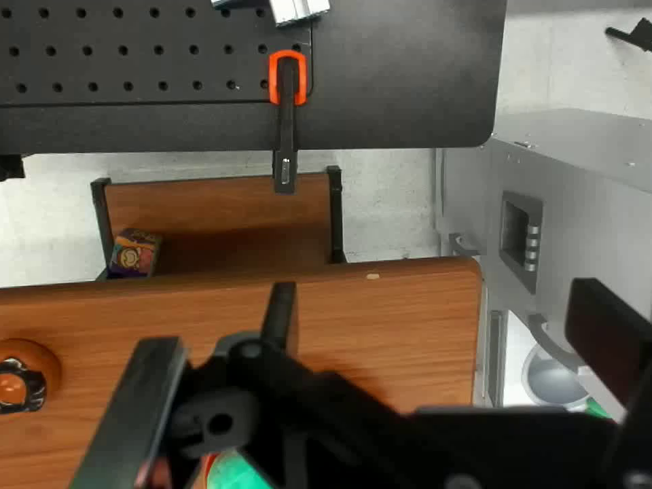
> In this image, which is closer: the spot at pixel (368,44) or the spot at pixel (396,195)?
spot at pixel (368,44)
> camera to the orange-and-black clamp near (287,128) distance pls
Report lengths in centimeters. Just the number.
38.4
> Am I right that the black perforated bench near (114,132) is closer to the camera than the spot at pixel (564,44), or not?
yes
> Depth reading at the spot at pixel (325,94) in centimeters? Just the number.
40.2
